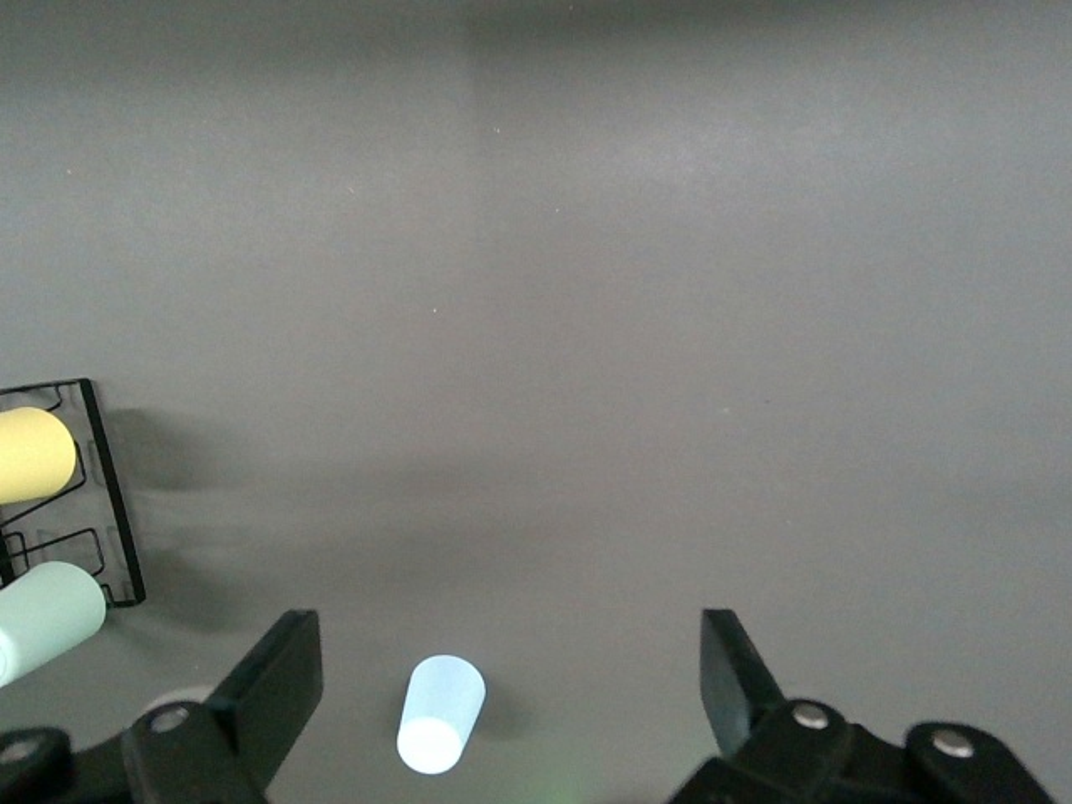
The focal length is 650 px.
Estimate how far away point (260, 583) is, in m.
0.630
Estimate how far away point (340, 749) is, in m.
0.667
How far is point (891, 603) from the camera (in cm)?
60.0
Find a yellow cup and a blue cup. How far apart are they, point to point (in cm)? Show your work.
Yellow cup: at (36, 453), depth ≈ 50.6 cm
Blue cup: at (441, 716), depth ≈ 55.6 cm
Difference in the image plane ≈ 38.8 cm
Depth difference = 55.6 − 50.6 = 5.0 cm
Straight-line distance = √(difference in the image plane² + depth difference²) = √(38.8² + 5.0²) = 39.1 cm
